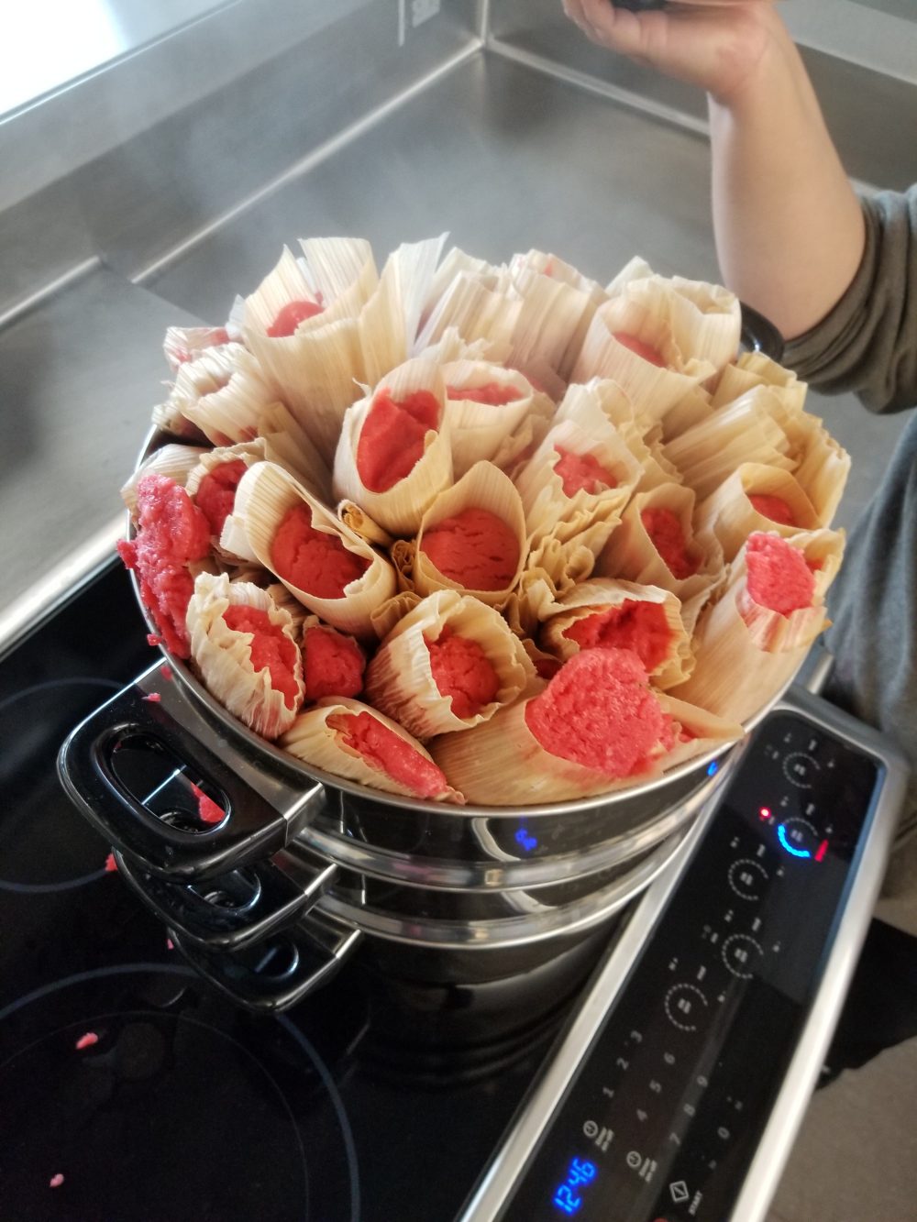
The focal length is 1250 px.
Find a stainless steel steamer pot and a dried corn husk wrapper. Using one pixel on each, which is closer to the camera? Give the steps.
Stainless steel steamer pot: pixel (358, 847), depth ≈ 63.4 cm
Dried corn husk wrapper: pixel (546, 773), depth ≈ 56.1 cm
Depths: 56.1 < 63.4
Closer: dried corn husk wrapper
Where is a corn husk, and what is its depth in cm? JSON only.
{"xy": [263, 527], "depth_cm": 57.9}
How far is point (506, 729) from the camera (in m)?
0.567
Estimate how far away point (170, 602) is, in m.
0.580
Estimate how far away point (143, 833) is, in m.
0.576
